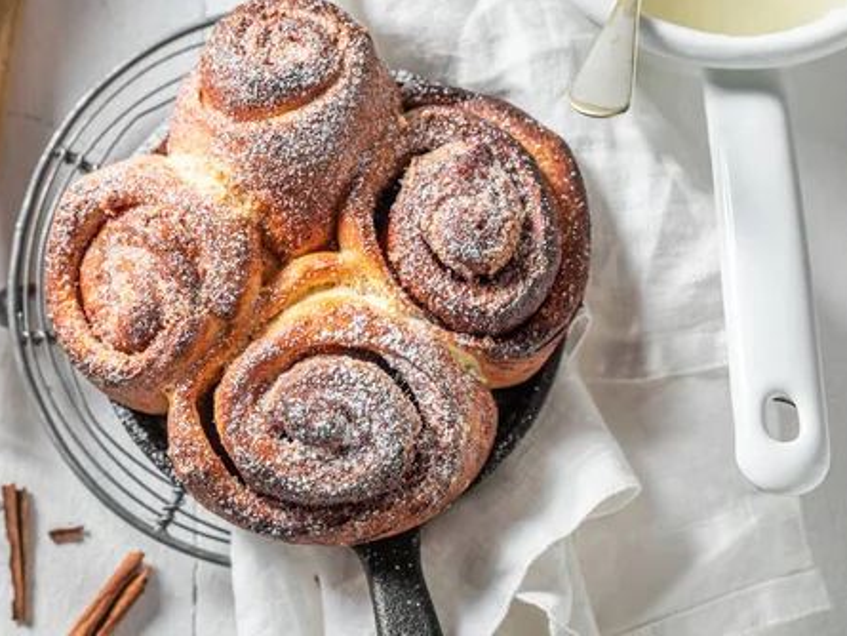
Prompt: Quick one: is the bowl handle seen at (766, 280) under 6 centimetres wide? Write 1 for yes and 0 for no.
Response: 1

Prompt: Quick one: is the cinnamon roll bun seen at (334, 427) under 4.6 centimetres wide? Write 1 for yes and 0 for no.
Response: 0

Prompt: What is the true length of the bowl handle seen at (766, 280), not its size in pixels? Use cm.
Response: 13.9

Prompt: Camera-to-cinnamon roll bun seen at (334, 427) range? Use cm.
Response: 62.0

